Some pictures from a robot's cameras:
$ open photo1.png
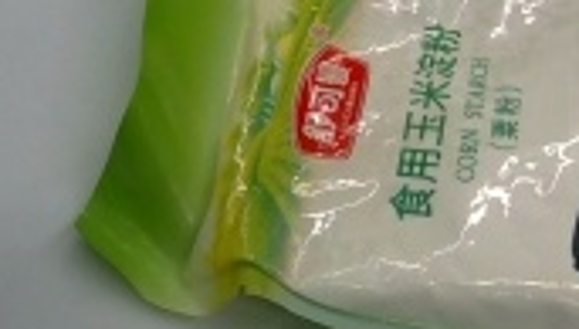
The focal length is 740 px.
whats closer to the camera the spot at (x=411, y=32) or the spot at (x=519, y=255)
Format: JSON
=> {"value": "spot at (x=519, y=255)"}
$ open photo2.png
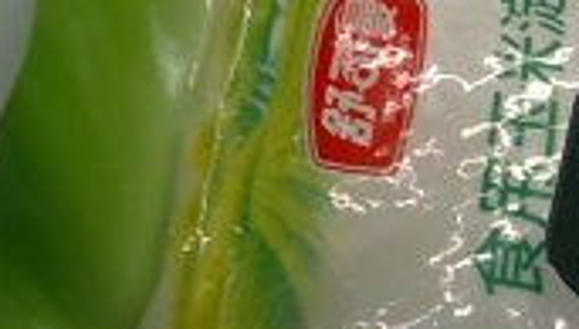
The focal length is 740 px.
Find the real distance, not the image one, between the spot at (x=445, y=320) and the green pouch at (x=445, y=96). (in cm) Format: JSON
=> {"value_cm": 3.7}
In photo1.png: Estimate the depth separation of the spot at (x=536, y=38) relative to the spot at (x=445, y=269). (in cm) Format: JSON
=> {"value_cm": 3.9}
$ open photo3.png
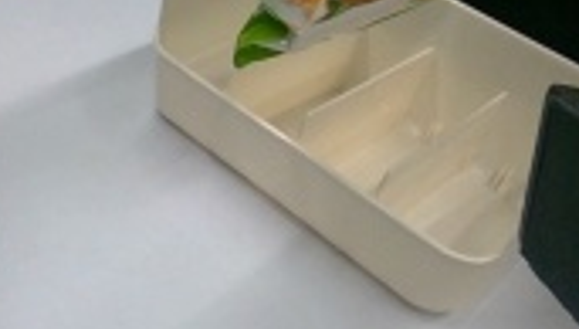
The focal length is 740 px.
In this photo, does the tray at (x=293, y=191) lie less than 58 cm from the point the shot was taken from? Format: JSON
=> {"value": true}
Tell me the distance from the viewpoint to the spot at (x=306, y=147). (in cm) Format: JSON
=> {"value_cm": 39.1}
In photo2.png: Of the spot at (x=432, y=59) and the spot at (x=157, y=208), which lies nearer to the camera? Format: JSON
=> {"value": "spot at (x=157, y=208)"}
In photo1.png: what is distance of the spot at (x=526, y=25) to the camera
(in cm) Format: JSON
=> {"value_cm": 22.6}
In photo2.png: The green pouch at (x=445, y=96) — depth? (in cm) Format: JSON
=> {"value_cm": 12.4}
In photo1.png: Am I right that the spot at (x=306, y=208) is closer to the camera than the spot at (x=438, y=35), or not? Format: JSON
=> {"value": true}
